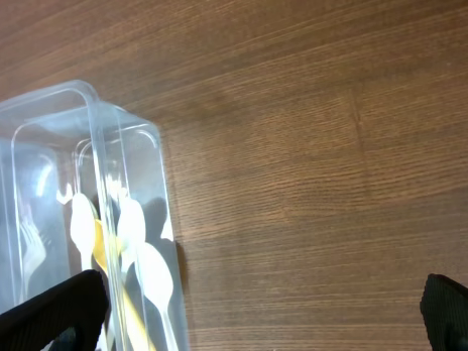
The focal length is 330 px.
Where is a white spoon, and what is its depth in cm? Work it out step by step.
Position in the image: (130, 229)
Opposite edges: (131, 199), (131, 262)
Apparent span = 262 - 199 = 63 px
Real span ≈ 6.3 cm
Depth = focal length · real span / apparent span = 330 · 6.3 / 63 = 33.0 cm
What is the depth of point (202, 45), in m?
0.324
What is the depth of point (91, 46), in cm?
36.3
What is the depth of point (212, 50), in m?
0.321
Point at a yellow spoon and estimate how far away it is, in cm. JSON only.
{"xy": [137, 332], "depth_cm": 31.4}
